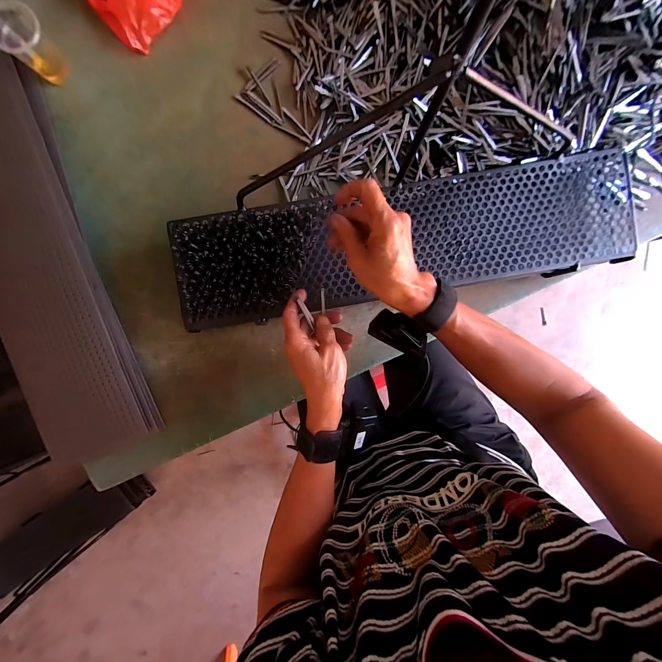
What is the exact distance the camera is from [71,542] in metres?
0.849

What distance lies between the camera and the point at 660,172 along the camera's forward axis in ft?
1.396

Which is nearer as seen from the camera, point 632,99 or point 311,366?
point 311,366

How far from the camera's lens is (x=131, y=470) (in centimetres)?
41.5

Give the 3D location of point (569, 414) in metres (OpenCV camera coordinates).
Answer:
(0.223, 0.078, 0.261)

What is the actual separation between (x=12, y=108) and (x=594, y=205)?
31.83 inches

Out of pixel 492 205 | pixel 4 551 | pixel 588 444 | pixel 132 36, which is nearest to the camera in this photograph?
pixel 588 444

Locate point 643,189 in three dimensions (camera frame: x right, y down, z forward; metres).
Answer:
(0.482, -0.218, 0.430)

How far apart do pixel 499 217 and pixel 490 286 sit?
10.7cm

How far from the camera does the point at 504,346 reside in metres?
0.281

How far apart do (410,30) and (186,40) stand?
1.090ft

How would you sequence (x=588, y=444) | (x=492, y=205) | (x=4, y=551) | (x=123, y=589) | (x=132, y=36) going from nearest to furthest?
(x=588, y=444), (x=492, y=205), (x=132, y=36), (x=4, y=551), (x=123, y=589)

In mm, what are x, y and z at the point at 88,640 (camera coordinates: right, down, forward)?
(-837, 1070, 966)

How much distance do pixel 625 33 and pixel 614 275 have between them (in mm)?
861

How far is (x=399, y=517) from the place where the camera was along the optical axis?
263 mm

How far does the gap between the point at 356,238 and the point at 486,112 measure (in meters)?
0.300

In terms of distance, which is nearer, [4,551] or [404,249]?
[404,249]

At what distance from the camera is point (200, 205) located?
0.431 m

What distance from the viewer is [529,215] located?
14.58 inches

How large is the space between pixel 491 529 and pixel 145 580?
4.148ft

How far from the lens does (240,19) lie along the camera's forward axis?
16.78 inches

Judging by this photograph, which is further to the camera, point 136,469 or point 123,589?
point 123,589

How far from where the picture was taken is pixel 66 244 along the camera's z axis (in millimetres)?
388
